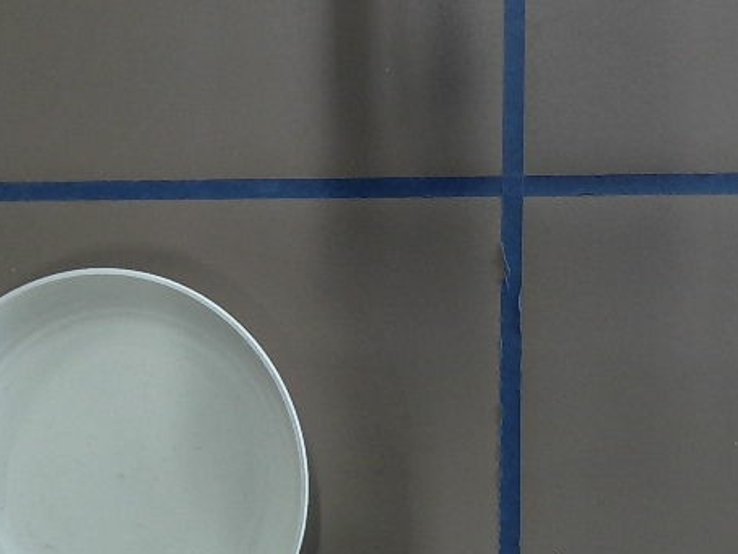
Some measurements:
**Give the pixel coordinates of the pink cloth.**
pink cloth not found

**Where in the image do you see a plate, and how far from the camera (in mm)?**
(103, 481), 383 mm

**What distance separates the spot at (33, 148) from the spot at (420, 450)? (Unit: mm)**
approx. 253 mm

**Estimate the camera's range to the spot at (114, 202). (Unit: mm)**
approx. 395 mm

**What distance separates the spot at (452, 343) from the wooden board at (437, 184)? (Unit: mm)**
no wooden board visible

